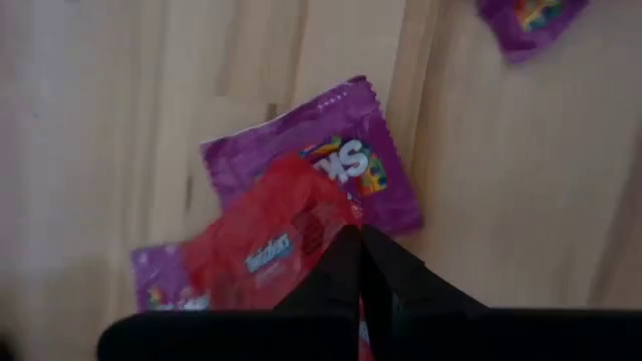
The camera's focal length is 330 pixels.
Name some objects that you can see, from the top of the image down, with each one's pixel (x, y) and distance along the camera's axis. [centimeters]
purple Skittles packet: [522, 28]; 11.9 cm
purple Skittles packet: [343, 132]; 13.7 cm
red candy packet: [269, 239]; 13.1 cm
purple Skittles packet: [162, 281]; 17.1 cm

